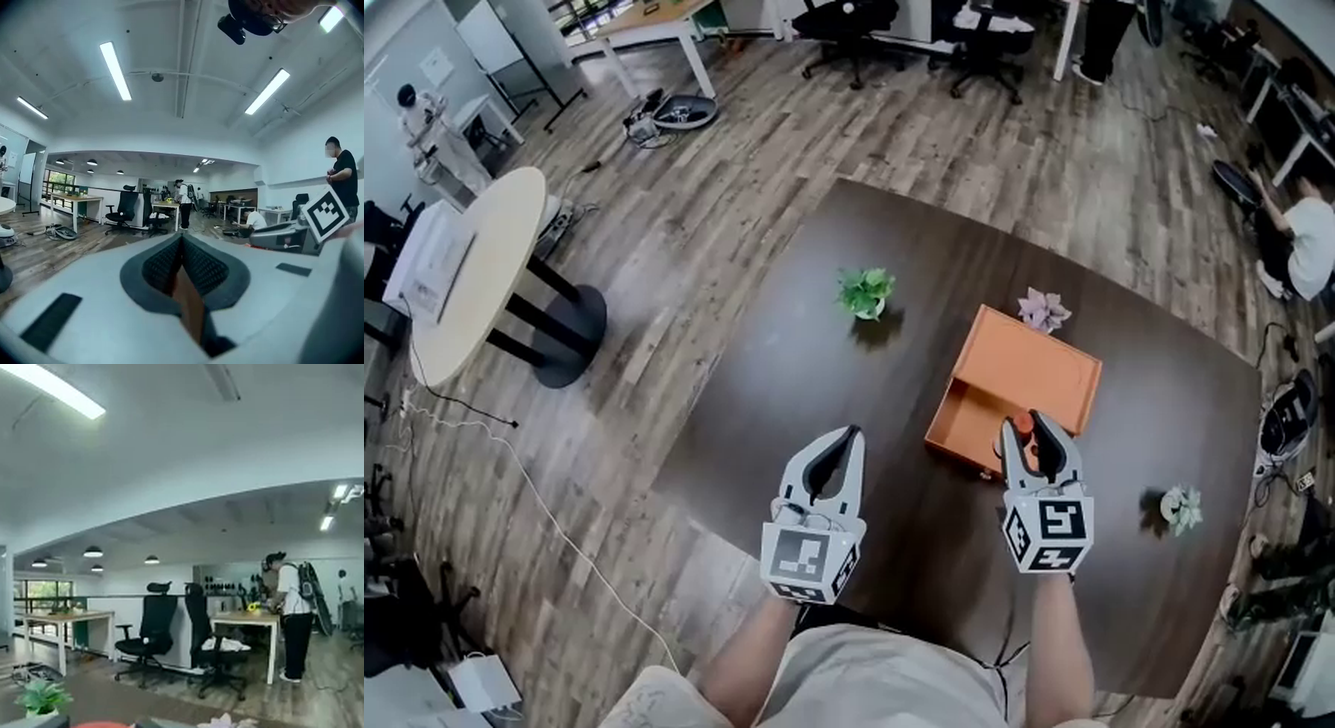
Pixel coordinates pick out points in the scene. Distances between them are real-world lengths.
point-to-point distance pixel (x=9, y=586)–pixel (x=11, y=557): 75 cm
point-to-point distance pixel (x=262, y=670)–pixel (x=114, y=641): 214 cm
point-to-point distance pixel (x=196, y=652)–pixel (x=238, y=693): 61 cm
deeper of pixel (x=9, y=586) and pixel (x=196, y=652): pixel (x=9, y=586)
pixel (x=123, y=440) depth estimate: 362 cm
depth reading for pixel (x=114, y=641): 306 cm
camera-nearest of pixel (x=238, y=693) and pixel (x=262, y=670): pixel (x=238, y=693)
